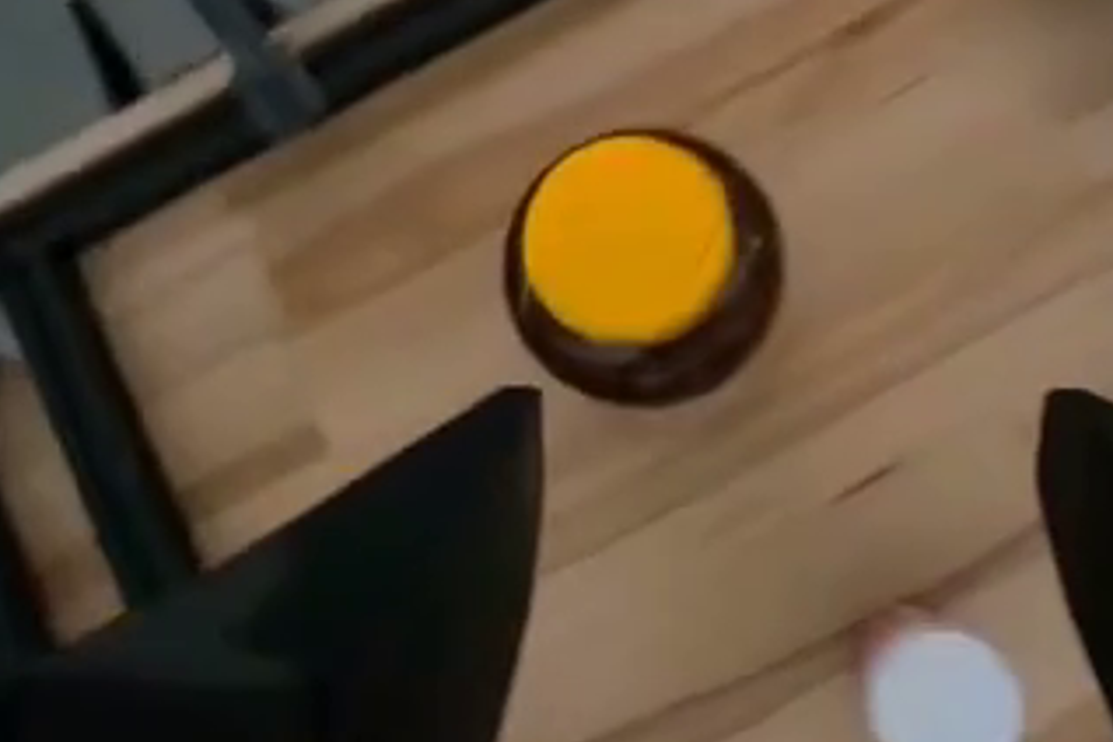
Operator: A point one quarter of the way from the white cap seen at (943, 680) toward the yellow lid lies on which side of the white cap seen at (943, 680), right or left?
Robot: left
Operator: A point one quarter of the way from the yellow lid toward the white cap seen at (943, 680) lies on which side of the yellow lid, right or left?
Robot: right
